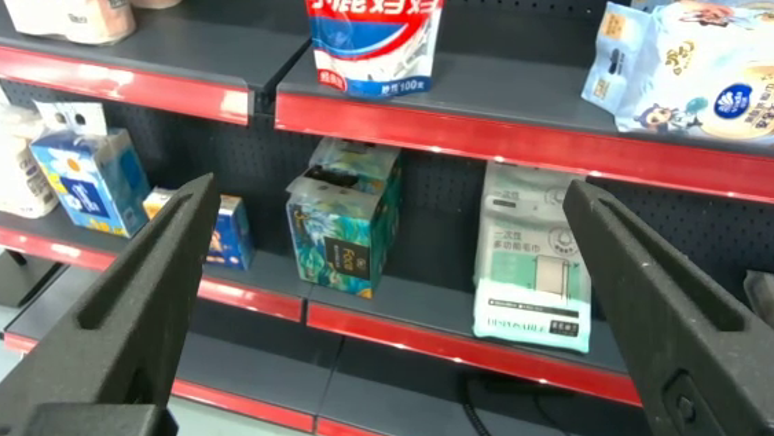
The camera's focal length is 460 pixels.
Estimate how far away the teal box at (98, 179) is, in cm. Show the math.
True span ≈ 15.4 cm
Edge pixels: (59, 200), (138, 160)
Apparent span = √((138 − 59)² + (200 − 160)²) = 89 px
Distance = focal length × true span / apparent span = 460 × 15.4 / 89 = 79.6 cm
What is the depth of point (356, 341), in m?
1.073
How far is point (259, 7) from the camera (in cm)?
65.8
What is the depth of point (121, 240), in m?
0.820
